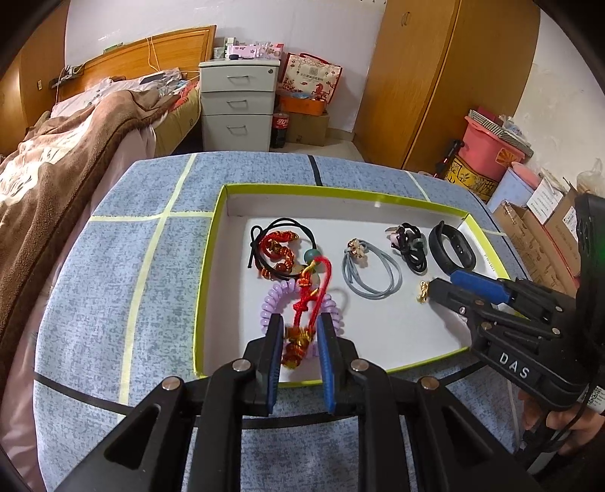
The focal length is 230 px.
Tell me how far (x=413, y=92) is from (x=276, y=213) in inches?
41.13

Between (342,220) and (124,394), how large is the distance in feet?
0.744

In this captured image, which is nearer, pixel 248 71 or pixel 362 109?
pixel 248 71

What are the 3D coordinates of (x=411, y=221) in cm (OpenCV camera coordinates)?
(12.2, -4.2, 22.8)

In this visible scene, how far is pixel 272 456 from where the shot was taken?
0.094 meters

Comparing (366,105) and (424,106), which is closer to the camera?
(424,106)

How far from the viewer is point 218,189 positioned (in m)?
0.223

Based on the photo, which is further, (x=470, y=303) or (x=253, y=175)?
(x=253, y=175)

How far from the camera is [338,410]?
0.212 feet

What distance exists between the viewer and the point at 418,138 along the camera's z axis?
82.4 cm

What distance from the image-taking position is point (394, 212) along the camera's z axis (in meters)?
0.219

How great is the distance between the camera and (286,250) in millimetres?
171

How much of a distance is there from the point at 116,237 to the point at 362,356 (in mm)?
230

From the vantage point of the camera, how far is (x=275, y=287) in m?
0.151

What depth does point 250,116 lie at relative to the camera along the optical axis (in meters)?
1.027

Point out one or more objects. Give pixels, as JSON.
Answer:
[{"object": "pink bin", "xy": [495, 147]}, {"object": "red knotted cord charm", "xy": [302, 336]}, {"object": "purple coil band", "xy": [272, 299]}]

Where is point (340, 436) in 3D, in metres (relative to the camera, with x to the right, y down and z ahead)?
(0.024, 0.102, 0.106)

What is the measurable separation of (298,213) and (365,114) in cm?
151.0
